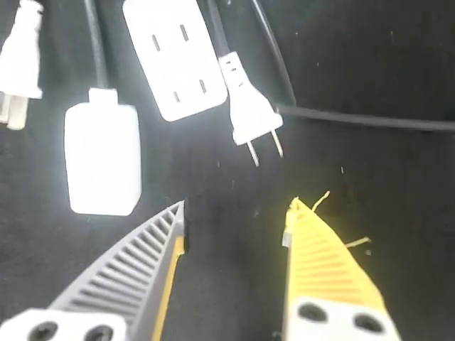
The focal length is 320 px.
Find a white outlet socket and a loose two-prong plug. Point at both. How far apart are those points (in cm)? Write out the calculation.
White outlet socket: pixel (174, 57), depth ~ 13.4 cm
Loose two-prong plug: pixel (250, 117), depth ~ 14.6 cm
Gap in the image plane ~ 4.0 cm
Depth gap = 14.6 - 13.4 = 1.2 cm
Total distance = sqrt(gap in the image plane**2 + depth gap**2) = sqrt(4.0**2 + 1.2**2) = 4.2 cm
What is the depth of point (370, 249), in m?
0.186
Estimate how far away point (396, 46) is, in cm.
14.5
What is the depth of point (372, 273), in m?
0.192
